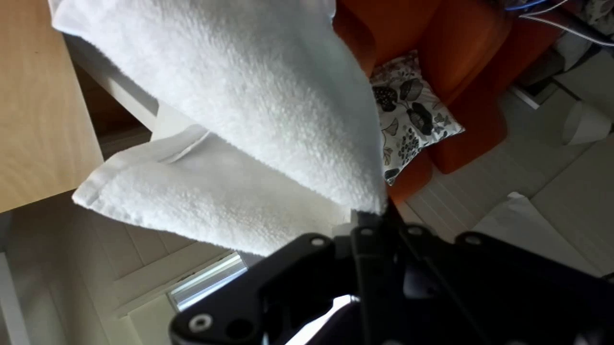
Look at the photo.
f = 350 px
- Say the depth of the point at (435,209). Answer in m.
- Around 1.68 m.
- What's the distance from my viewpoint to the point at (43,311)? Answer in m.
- 1.01 m from the camera.
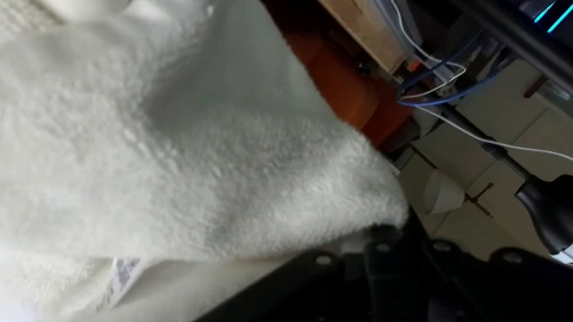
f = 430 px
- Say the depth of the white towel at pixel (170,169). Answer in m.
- Around 0.14 m.
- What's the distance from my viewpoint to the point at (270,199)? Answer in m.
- 0.15 m from the camera.
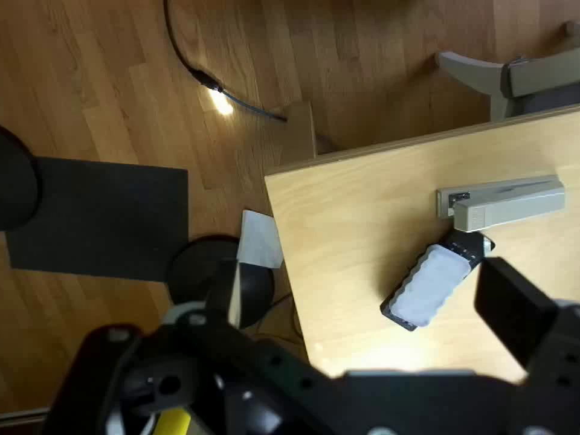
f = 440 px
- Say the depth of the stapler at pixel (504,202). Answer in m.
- Around 0.50 m.
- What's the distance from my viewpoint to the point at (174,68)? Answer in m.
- 1.20 m from the camera.
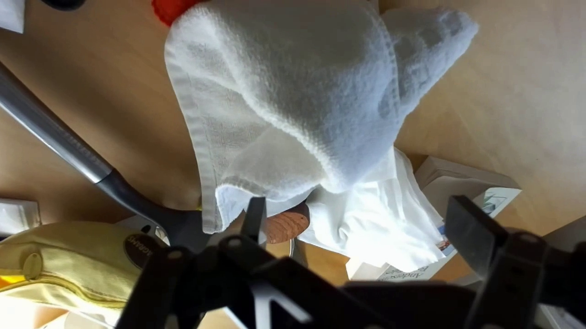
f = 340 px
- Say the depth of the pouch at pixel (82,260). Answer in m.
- Around 0.29 m.
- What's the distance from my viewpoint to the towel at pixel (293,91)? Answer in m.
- 0.17 m from the camera.
